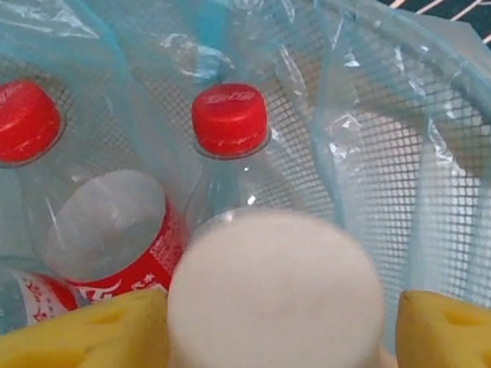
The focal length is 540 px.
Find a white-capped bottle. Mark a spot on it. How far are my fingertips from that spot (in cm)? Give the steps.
Where the fingertips would meet: pixel (281, 316), depth ≈ 9.4 cm
White-capped bottle: pixel (276, 315), depth ≈ 7.9 cm
Forward = object depth − fingertip depth = 7.9 − 9.4 = -1.5 cm
Right of the fingertips ≈ -0.1 cm
Down from the fingertips ≈ -0.5 cm
Straight-line distance = √(forward² + right² + down²) = √((-1.5)² + (-0.1)² + (-0.5)²) = 1.6 cm
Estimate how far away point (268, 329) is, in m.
0.08
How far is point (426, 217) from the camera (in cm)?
19.3
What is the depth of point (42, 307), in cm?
23.1
